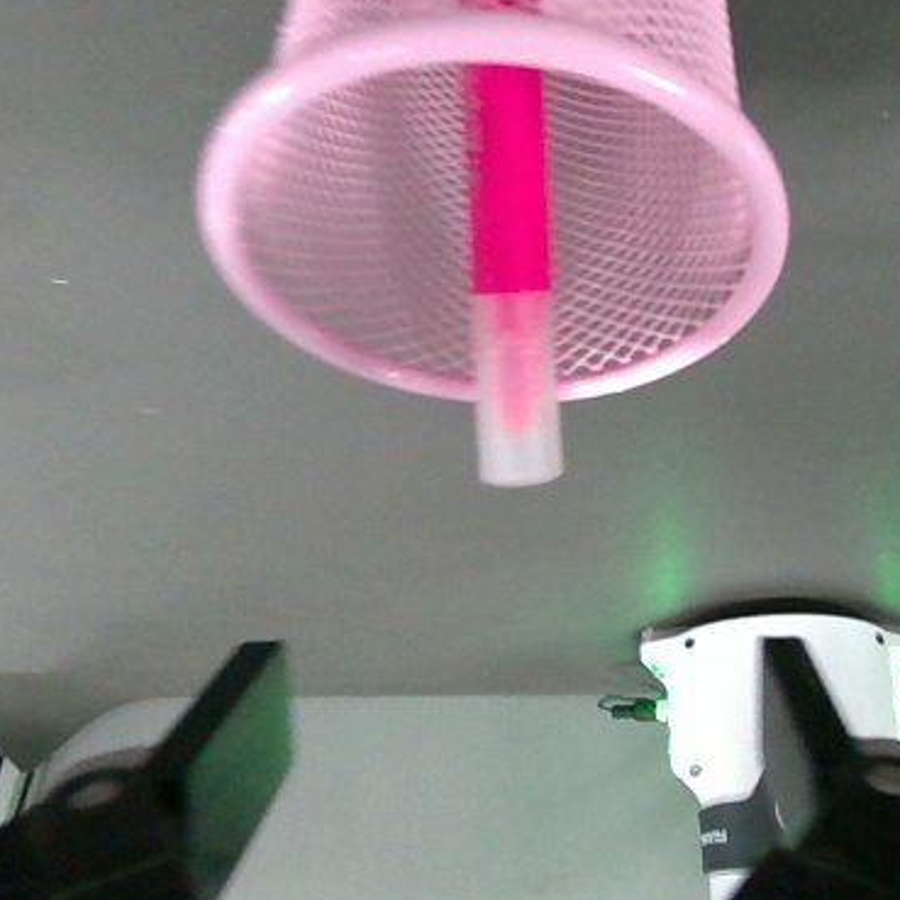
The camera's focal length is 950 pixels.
The end effector reaches the pink marker near (x=506, y=189) with its fingertips after moving 4mm to the left, 91mm up and 9mm forward.
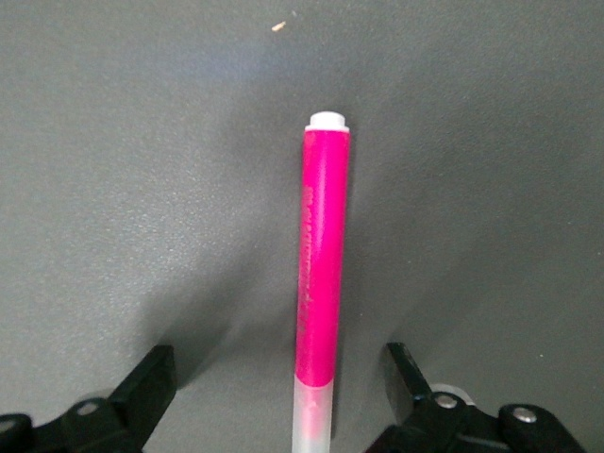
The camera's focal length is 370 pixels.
The end effector reaches the pink marker near (x=321, y=265) with its fingertips after moving 16mm to the right, 53mm up and 31mm back.
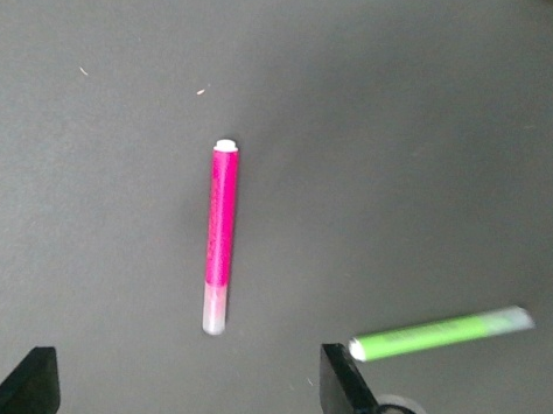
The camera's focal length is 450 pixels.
The end effector reaches the pink marker near (x=221, y=236) with its fingertips after moving 11mm to the right, 28mm up and 146mm forward.
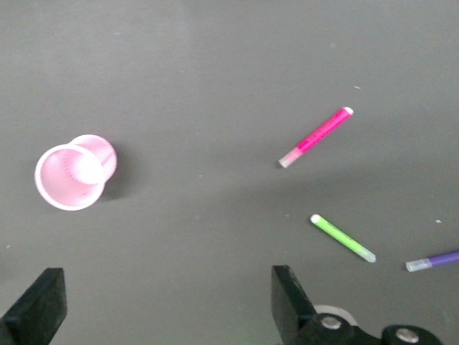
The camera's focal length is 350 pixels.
The end effector reaches the pink marker near (x=317, y=135) with its fingertips after moving 204mm to the right, 61mm up and 391mm forward.
